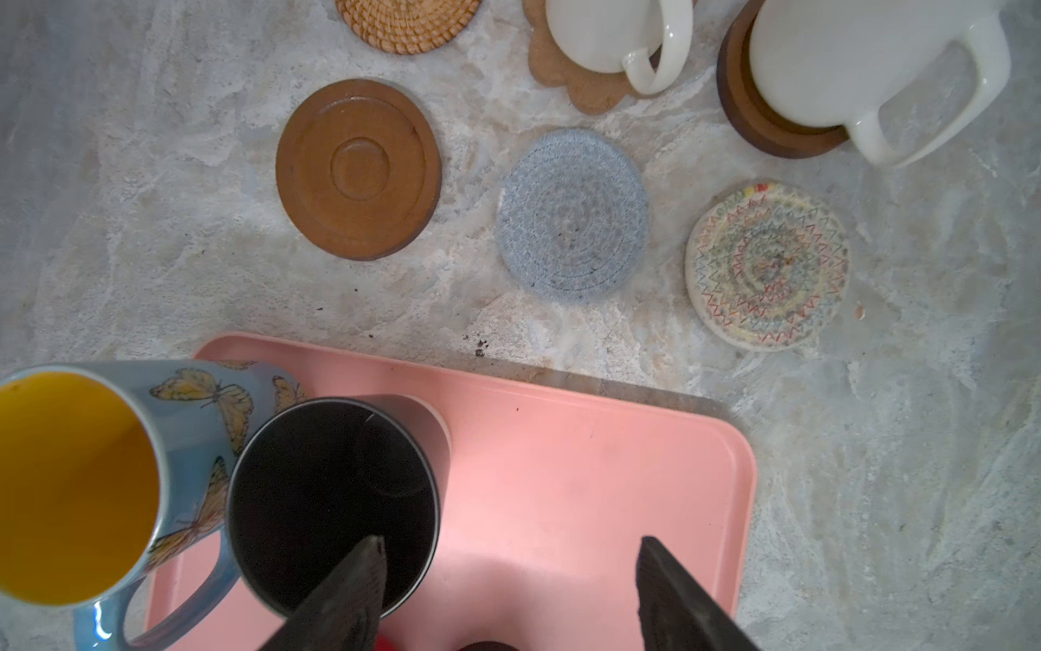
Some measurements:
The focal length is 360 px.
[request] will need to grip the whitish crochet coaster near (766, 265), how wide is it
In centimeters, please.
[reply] Somewhere near 10.8 cm.
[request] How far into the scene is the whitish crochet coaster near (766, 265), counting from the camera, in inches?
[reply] The camera is 9.7 in from the whitish crochet coaster near (766, 265).
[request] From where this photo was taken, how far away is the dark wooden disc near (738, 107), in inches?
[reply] The dark wooden disc near (738, 107) sits about 9.5 in away.
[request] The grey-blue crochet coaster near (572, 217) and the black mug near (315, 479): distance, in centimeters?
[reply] roughly 21.7 cm
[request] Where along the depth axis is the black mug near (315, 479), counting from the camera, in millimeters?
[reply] I'd say 202 mm.
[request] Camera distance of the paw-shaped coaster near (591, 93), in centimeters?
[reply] Roughly 24.6 cm from the viewpoint.
